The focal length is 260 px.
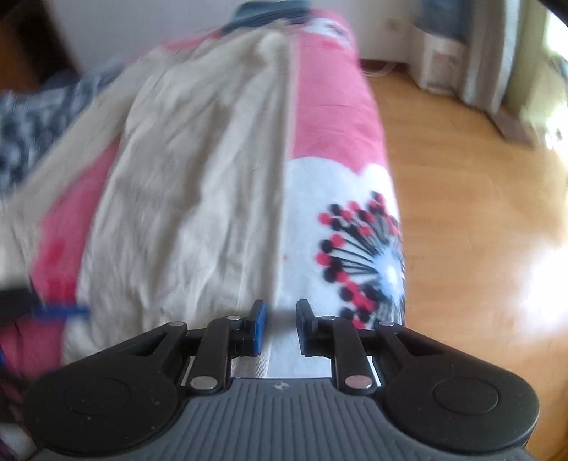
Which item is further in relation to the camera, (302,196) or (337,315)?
(302,196)

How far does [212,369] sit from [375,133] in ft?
0.92

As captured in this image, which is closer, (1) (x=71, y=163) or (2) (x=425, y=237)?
(1) (x=71, y=163)

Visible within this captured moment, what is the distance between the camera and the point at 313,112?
0.859ft

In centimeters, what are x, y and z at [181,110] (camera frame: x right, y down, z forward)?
(-13.0, -17.3, 29.6)

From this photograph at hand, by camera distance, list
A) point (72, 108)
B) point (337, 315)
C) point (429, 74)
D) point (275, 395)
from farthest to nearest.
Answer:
point (429, 74) > point (72, 108) > point (337, 315) > point (275, 395)

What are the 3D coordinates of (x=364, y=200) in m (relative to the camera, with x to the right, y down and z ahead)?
(0.069, -0.035, 0.213)

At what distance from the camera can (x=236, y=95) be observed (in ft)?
0.94

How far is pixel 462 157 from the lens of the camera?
0.89 metres

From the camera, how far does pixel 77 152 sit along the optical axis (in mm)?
309

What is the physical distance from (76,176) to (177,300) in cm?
29.1

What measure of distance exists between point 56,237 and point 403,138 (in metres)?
1.14

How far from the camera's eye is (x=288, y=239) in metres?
0.19

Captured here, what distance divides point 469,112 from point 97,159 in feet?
5.31

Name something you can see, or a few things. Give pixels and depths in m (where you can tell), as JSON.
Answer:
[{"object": "wooden floor", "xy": [462, 177], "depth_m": 0.833}, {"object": "black-and-white patterned cloth", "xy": [21, 131]}, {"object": "cover", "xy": [312, 199], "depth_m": 0.209}]

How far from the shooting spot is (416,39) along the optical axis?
1.02m

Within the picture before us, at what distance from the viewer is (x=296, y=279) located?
7.10 inches

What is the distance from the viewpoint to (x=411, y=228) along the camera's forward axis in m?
0.75
